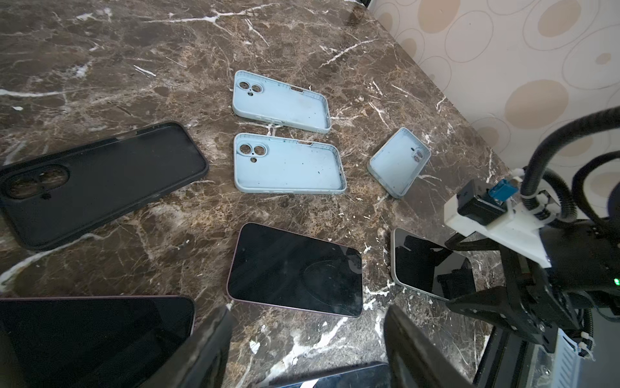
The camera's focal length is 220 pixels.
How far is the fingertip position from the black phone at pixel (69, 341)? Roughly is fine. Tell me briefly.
Around 18 centimetres, I'd say.
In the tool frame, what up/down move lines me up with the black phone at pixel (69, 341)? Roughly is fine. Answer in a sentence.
It's 7 centimetres down.
